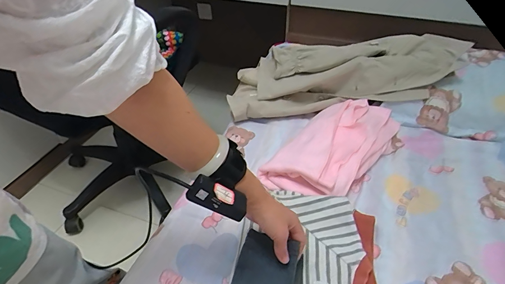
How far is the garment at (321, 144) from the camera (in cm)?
71.8
